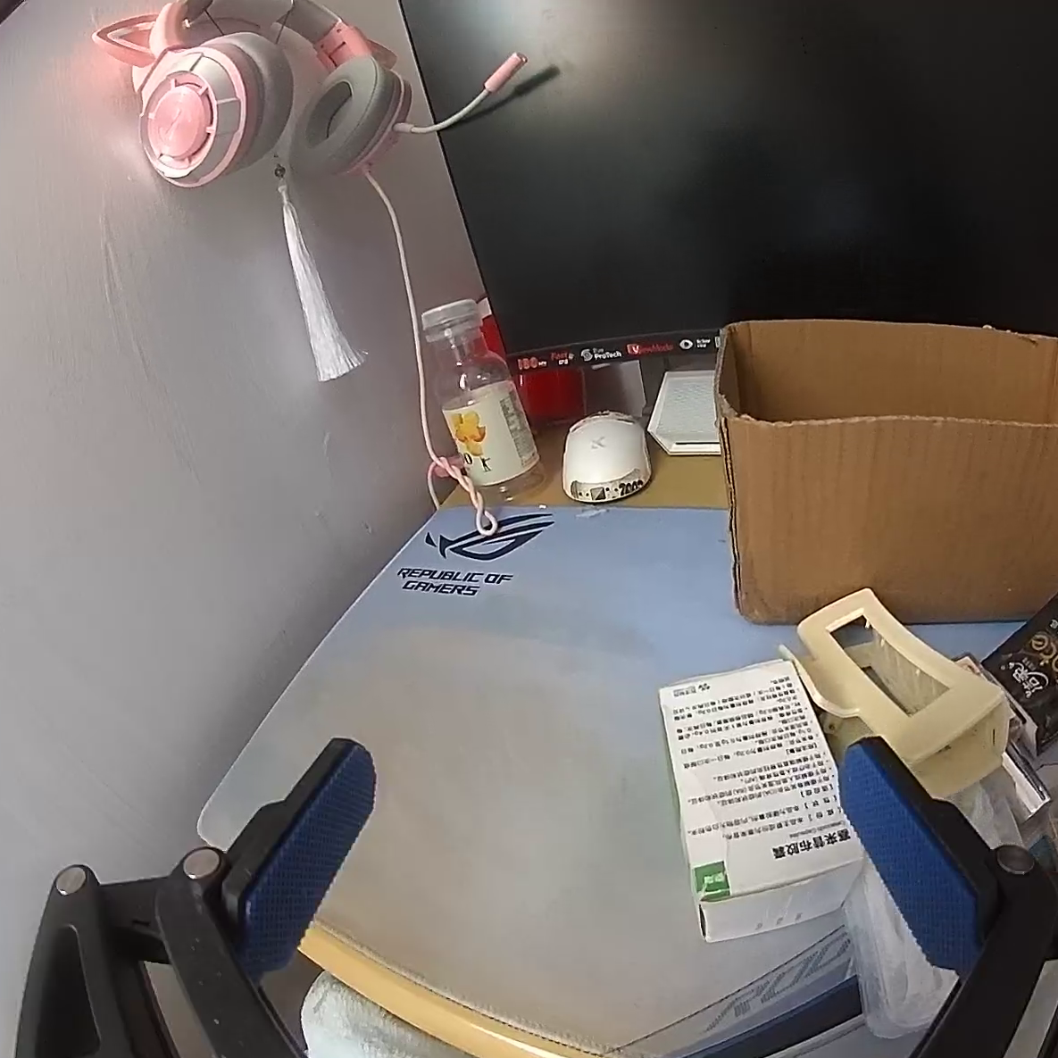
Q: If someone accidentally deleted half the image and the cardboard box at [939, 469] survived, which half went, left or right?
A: left
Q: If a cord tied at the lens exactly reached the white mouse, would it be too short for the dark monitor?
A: no
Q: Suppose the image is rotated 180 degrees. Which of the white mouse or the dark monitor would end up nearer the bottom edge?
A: the dark monitor
